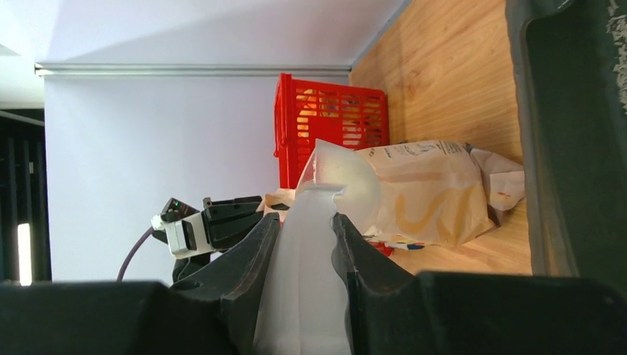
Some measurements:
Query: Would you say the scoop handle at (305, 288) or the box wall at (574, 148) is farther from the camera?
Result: The box wall is more distant.
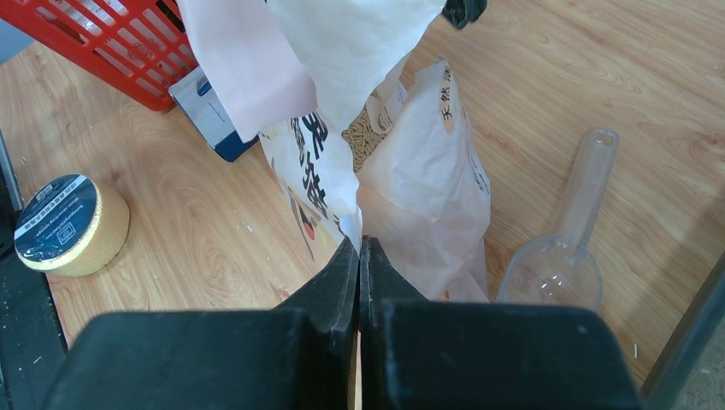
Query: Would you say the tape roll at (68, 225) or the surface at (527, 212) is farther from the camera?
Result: The tape roll at (68, 225) is more distant.
